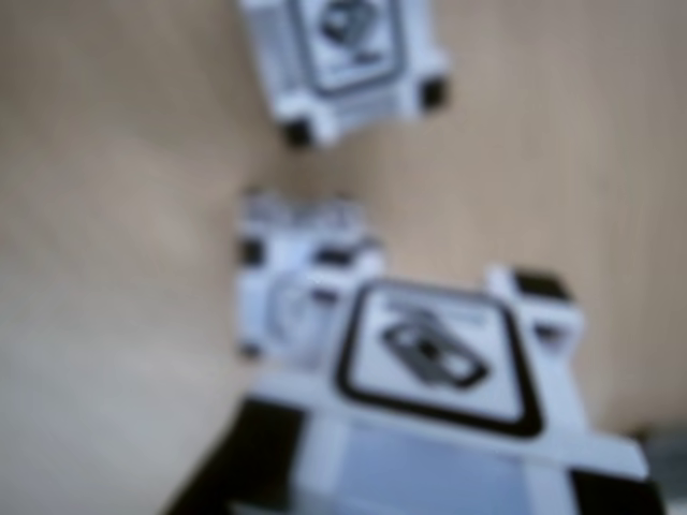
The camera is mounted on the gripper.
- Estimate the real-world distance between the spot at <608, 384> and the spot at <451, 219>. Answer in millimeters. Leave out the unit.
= 158
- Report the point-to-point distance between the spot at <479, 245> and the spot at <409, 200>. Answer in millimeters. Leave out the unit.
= 49
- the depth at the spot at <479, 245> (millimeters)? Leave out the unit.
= 153
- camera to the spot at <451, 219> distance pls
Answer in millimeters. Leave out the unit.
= 151
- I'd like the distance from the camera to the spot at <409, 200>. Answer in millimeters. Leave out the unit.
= 151
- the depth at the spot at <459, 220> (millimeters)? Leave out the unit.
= 150
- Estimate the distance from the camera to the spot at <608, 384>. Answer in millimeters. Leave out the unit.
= 173
